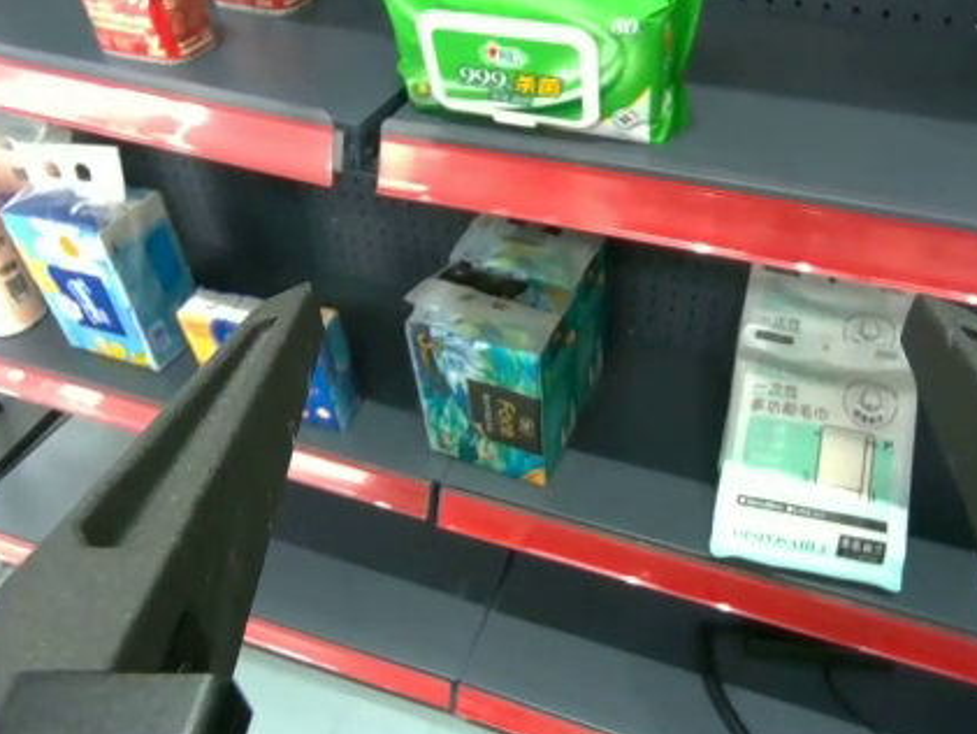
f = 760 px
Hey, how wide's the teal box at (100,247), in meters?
My estimate is 0.163 m.
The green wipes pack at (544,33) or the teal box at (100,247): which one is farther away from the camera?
The teal box is deeper.
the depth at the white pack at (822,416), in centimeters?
Its depth is about 72.5 cm.
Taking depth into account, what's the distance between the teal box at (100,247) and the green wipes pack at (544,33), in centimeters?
Looks like 55.6 cm.
